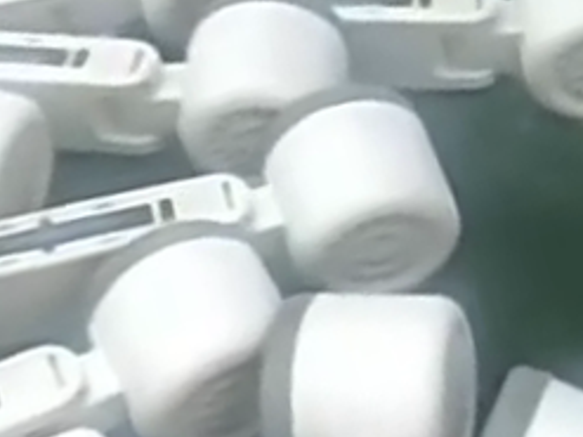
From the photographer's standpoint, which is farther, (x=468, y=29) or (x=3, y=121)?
(x=468, y=29)

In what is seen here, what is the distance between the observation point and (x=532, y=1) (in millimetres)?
562

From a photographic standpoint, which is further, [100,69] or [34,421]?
[100,69]

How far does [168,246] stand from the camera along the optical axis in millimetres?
482

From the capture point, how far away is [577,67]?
1.836ft

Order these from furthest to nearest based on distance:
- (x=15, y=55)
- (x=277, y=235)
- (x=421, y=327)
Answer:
(x=15, y=55)
(x=277, y=235)
(x=421, y=327)

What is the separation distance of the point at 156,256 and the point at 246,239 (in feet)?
0.101

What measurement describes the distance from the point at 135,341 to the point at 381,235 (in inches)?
3.50

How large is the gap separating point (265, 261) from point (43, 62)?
117 millimetres

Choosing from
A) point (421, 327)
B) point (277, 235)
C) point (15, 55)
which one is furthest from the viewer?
point (15, 55)

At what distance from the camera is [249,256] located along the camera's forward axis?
0.487 meters

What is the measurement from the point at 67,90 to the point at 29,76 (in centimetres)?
1.4

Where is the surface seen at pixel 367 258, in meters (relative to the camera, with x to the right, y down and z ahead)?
(0.025, 0.013, 0.508)

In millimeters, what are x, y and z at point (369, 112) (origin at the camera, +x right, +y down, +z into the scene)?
(26, -35, 517)

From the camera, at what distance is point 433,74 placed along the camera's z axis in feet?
1.901

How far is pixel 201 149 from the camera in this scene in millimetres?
539

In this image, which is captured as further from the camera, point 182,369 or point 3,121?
point 3,121

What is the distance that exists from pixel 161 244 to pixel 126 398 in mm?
49

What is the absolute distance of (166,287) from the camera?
1.563 ft

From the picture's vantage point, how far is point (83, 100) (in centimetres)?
55.2

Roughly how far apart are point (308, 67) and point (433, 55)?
0.175ft

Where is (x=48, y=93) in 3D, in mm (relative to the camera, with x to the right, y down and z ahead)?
(-84, -44, 550)

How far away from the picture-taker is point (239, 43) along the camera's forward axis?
55.2cm
